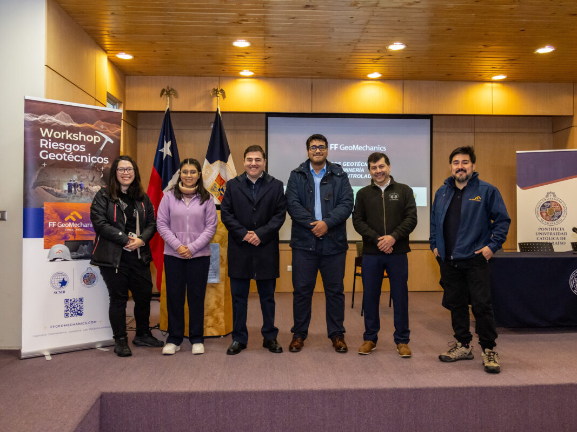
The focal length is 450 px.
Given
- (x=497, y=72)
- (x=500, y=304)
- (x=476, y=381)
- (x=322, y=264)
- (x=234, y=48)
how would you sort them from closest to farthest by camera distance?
(x=476, y=381), (x=322, y=264), (x=500, y=304), (x=234, y=48), (x=497, y=72)

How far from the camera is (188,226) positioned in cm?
349

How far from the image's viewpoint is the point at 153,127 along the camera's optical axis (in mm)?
6856

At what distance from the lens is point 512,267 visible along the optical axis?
4168 millimetres

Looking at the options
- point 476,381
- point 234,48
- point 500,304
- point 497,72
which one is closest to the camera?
point 476,381

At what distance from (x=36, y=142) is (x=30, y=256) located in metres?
0.86

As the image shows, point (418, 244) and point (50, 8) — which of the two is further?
point (418, 244)

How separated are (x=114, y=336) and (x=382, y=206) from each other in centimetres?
231

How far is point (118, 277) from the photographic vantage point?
3.44 metres

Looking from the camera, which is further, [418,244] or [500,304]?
[418,244]

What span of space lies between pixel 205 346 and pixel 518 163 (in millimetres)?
5082

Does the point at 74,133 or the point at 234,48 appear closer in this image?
the point at 74,133

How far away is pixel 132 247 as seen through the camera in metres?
3.41

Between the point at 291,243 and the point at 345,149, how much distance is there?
11.3ft

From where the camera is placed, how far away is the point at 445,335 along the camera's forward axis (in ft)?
13.5

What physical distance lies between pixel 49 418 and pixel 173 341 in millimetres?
1228

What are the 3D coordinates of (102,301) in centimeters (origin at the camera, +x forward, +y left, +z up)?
(369, 151, -70)

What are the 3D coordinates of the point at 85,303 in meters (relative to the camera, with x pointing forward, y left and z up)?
(3.62, 1.62, -0.70)

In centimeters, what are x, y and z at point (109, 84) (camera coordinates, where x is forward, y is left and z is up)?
(569, 225, 166)

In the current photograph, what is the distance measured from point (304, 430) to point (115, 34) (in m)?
4.29

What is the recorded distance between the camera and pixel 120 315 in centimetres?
350

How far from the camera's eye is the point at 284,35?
4821 millimetres

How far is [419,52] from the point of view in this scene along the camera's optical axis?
17.6 feet
